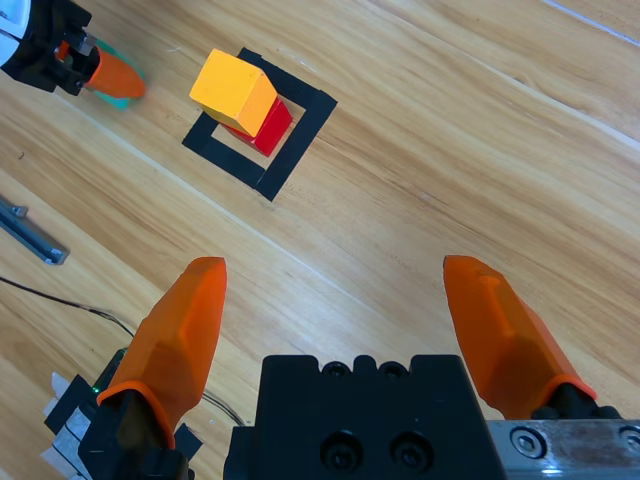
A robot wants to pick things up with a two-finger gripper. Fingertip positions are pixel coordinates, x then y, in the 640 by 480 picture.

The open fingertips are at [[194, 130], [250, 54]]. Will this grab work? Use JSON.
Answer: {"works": true}

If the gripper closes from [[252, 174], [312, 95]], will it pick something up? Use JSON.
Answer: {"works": false, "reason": "misses"}

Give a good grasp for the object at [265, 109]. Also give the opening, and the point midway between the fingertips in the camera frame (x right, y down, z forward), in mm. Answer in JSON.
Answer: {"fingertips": [[216, 142], [257, 59]], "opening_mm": 69, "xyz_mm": [-62, -111, 294]}

